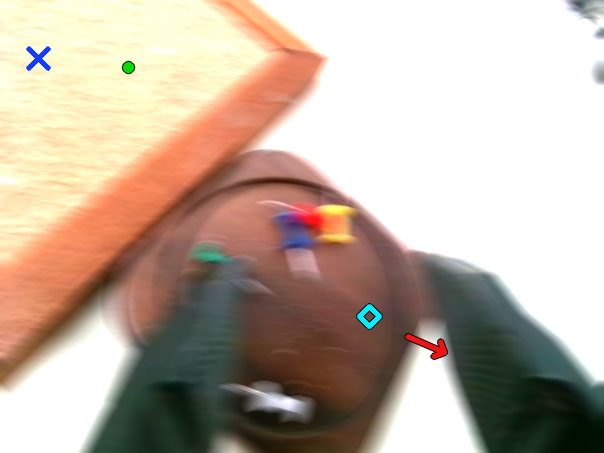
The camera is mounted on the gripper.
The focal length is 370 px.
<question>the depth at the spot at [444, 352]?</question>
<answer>The camera sees the spot at [444, 352] at a depth of 8.8 centimeters.</answer>
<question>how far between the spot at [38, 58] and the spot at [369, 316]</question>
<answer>distance from the spot at [38, 58] to the spot at [369, 316] is roughly 14.0 centimeters</answer>
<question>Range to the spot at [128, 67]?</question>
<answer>From where the picture was taken, the spot at [128, 67] is about 13.3 centimeters away.</answer>
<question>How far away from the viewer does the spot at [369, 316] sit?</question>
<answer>Seen from the camera, the spot at [369, 316] lies at a depth of 12.9 centimeters.</answer>
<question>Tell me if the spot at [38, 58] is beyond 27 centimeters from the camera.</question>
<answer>No</answer>
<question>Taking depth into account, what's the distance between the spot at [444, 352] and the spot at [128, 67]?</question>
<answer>distance from the spot at [444, 352] to the spot at [128, 67] is roughly 13.7 centimeters</answer>
